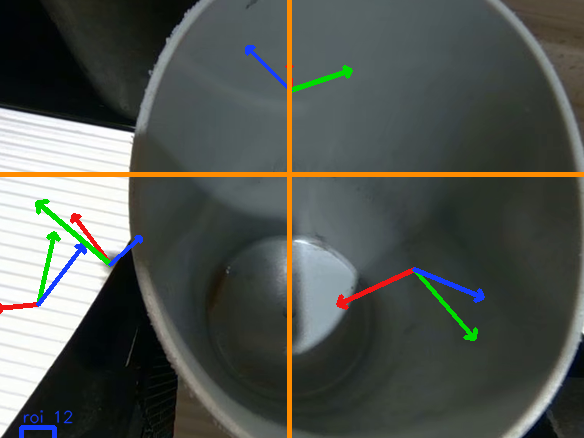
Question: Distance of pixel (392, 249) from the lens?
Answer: The depth is 0.105 m.

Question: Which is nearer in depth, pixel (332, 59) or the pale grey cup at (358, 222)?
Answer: It looks like pixel (332, 59) is nearer.

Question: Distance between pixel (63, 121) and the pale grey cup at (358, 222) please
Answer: About 0.142 m apart.

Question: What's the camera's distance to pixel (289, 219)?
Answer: Roughly 0.117 m.

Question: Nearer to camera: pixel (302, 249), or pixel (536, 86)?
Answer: Pixel (536, 86) sits closer.

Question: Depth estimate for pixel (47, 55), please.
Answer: Around 0.207 m.

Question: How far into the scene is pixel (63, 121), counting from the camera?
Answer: About 0.198 m from the camera.

